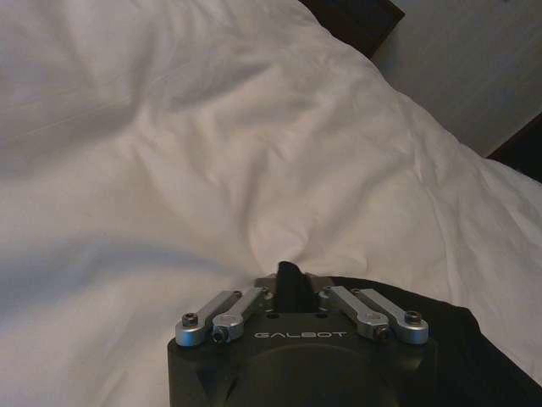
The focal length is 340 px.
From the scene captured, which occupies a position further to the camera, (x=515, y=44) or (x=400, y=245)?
(x=515, y=44)

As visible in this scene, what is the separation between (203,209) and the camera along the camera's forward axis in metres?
0.21

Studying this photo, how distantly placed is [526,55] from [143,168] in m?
3.51

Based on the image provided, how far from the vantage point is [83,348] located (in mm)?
127

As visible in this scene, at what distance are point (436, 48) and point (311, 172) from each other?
3.09 meters

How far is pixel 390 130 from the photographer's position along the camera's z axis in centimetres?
61.5

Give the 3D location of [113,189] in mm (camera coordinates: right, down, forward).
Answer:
(-87, -11, 182)

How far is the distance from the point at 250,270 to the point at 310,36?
910 millimetres

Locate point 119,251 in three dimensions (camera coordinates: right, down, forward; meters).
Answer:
(-0.074, 0.020, 0.161)

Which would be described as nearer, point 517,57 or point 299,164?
point 299,164

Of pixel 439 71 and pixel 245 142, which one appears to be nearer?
pixel 245 142

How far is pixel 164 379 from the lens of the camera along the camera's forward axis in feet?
0.43

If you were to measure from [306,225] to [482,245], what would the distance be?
355 mm

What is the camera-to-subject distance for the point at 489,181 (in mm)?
954

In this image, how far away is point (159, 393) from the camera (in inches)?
5.03

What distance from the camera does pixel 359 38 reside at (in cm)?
243.4

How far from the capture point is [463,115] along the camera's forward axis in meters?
3.02
